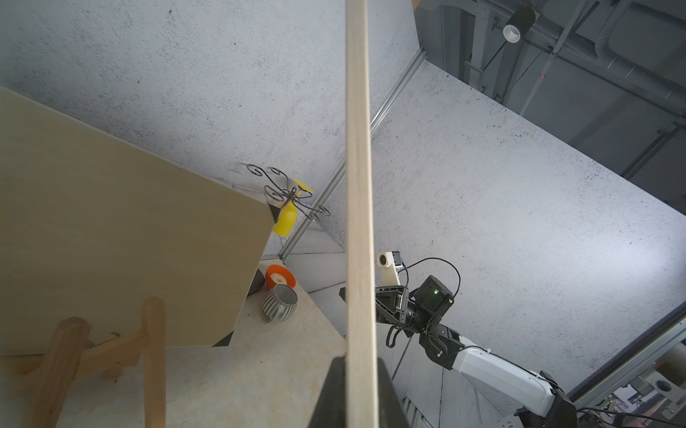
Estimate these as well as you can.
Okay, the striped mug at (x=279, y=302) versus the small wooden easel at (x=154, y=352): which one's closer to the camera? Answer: The small wooden easel, I think.
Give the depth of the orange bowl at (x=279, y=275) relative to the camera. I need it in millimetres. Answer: It's about 839 millimetres away.
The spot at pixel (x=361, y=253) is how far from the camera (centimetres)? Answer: Looks like 7.2 centimetres.
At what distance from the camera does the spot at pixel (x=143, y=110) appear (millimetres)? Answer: 428 millimetres, roughly.
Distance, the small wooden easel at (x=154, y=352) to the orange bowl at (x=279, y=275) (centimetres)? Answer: Around 55.2 centimetres, point to point.
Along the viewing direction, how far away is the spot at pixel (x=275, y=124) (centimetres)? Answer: It's roughly 65.2 centimetres from the lens.
